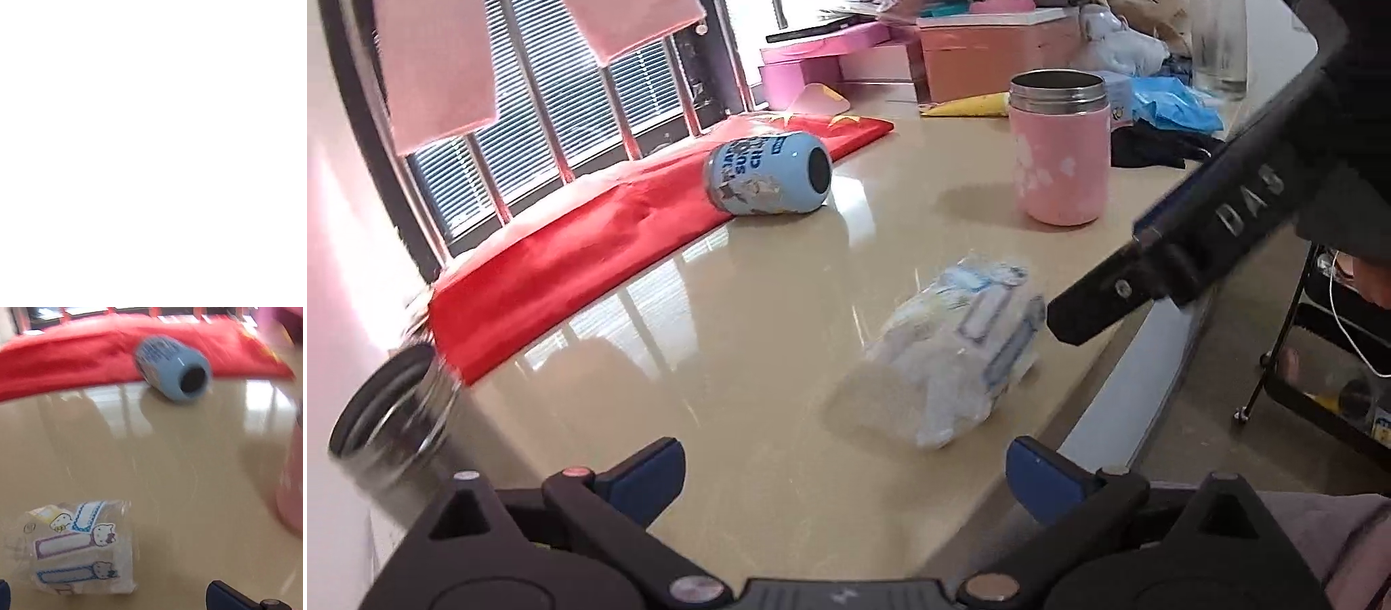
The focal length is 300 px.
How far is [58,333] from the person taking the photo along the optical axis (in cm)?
68.7

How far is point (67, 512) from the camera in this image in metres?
0.198

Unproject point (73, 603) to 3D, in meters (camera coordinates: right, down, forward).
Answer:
(-0.059, 0.112, 0.207)

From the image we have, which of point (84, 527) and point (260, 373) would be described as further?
point (260, 373)

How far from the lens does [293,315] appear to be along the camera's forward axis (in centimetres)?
66.1

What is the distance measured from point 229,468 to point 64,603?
0.216 meters

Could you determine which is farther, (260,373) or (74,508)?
(260,373)

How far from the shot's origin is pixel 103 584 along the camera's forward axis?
0.179 m

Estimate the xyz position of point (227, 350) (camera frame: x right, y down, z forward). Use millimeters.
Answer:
(165, -235, 601)

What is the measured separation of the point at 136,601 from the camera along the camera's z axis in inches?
8.17

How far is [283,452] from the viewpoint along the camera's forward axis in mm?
339

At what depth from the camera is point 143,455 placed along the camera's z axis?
0.345 metres

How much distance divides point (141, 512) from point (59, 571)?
0.114 m

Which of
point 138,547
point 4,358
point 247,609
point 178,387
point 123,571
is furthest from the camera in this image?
point 4,358

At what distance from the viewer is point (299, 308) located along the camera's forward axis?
1.948 feet

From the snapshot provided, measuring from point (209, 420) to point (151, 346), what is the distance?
0.465 ft

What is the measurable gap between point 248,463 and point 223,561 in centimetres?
13.3

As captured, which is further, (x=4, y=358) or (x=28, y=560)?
(x=4, y=358)

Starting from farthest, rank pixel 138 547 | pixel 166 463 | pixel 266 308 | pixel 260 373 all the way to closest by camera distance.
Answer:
pixel 266 308 → pixel 260 373 → pixel 166 463 → pixel 138 547

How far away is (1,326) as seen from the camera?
86.9 centimetres

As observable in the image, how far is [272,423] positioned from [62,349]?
0.453 m

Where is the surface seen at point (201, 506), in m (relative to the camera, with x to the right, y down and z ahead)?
(0.048, 0.045, 0.278)

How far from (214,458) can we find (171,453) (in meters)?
0.049
